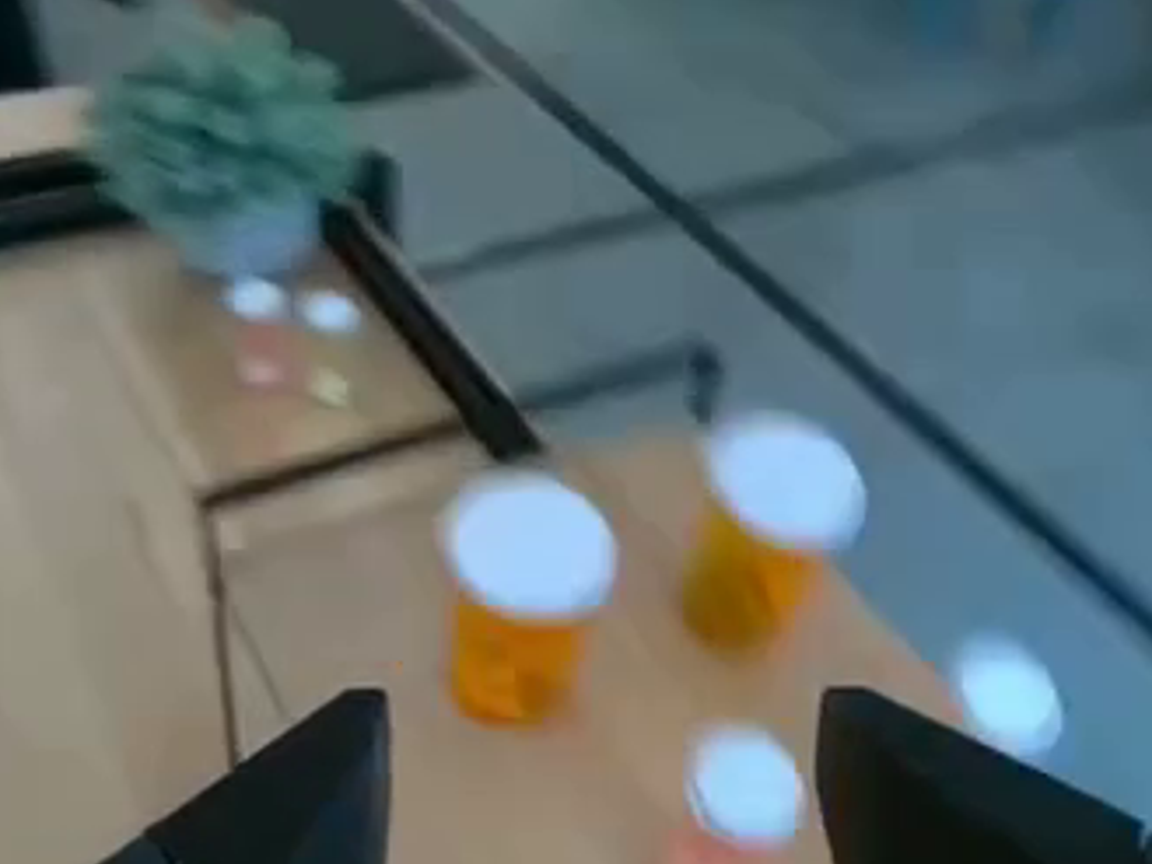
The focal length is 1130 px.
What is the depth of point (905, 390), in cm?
203.0
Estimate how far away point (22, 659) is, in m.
0.515
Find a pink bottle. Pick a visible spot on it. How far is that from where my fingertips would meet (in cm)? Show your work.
Where the fingertips would meet: pixel (622, 749), depth ≈ 10.9 cm
Pink bottle: pixel (744, 785), depth ≈ 27.2 cm
Ahead = object depth - fingertip depth = 27.2 - 10.9 = 16.3 cm
Right of the fingertips ≈ 4.5 cm
Down from the fingertips ≈ 3.7 cm
Straight-line distance = √(ahead² + right² + down²) = √(16.3² + 4.5² + 3.7²) = 17.3 cm
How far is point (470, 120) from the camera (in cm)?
256.8
